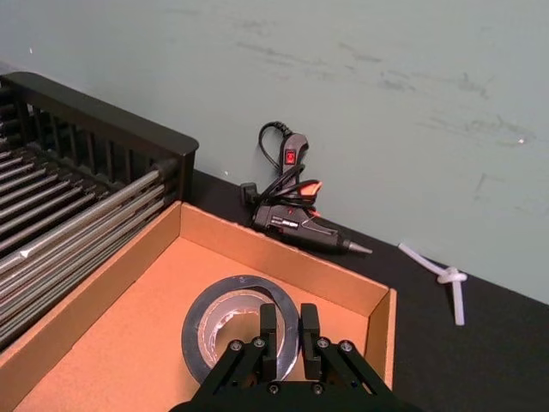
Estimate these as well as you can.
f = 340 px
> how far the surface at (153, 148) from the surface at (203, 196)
11.0 centimetres
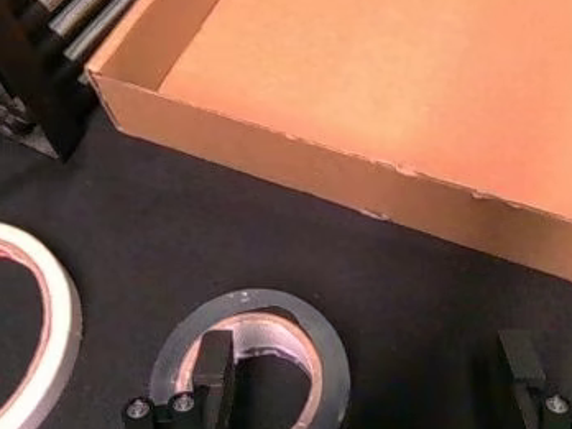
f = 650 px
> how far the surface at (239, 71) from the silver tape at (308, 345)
13.7 centimetres
